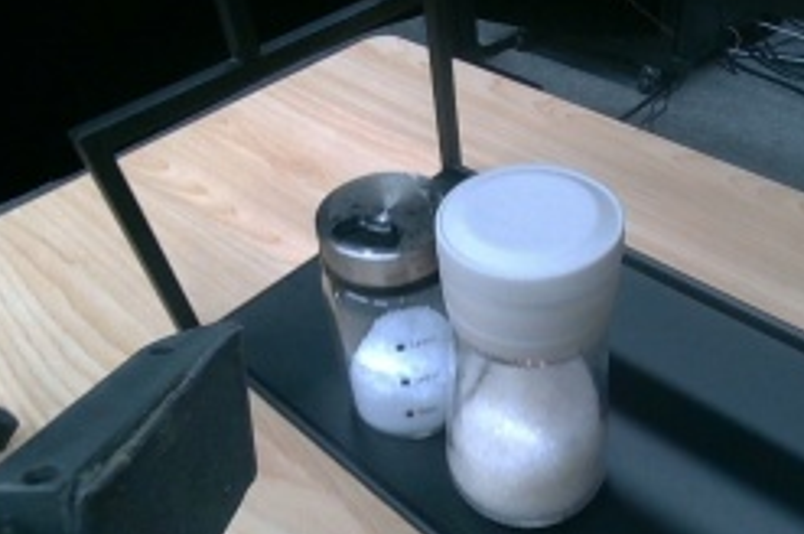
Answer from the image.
Query: Someone named the side of the wide white lid that the shaker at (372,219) is on and got it wrong. Which side did they name, right or left?
Result: right
Query: If this image were split down the middle into two tiles, which tile would hold the wide white lid, left or right?
Result: right
